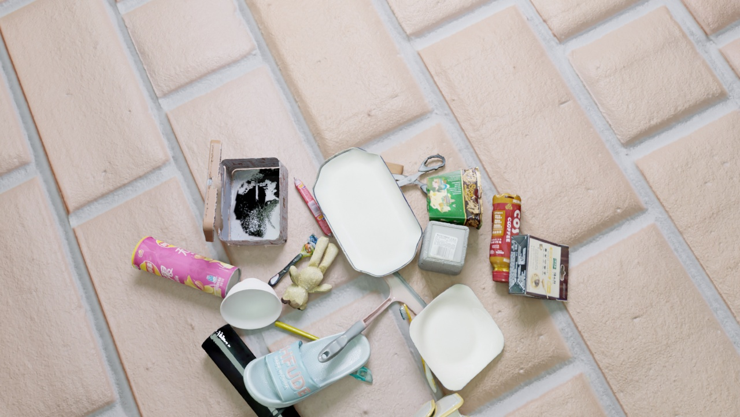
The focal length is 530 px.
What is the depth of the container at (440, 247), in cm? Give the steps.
Edges: (448, 222), (439, 272)
True size across the line of sight ≈ 9.9 cm
Size in the image = √((448 − 439)² + (272 − 222)²) = 51 px
Depth = focal length × true size / size in the image = 530 × 9.9 / 51 = 102.9 cm
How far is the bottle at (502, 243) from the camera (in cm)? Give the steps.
Edges: (507, 193), (502, 282)
True size across the line of sight ≈ 17.9 cm
Size in the image = √((507 − 502)² + (282 − 193)²) = 89 px
Depth = focal length × true size / size in the image = 530 × 17.9 / 89 = 106.6 cm
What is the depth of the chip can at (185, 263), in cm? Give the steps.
Edges: (134, 249), (235, 284)
True size across the line of sight ≈ 21.9 cm
Size in the image = √((235 − 134)² + (284 − 249)²) = 107 px
Depth = focal length × true size / size in the image = 530 × 21.9 / 107 = 108.5 cm
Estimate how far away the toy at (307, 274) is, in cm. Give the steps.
Edges: (337, 247), (282, 302)
True size across the line of sight ≈ 15.8 cm
Size in the image = √((337 − 282)² + (302 − 247)²) = 78 px
Depth = focal length × true size / size in the image = 530 × 15.8 / 78 = 107.4 cm
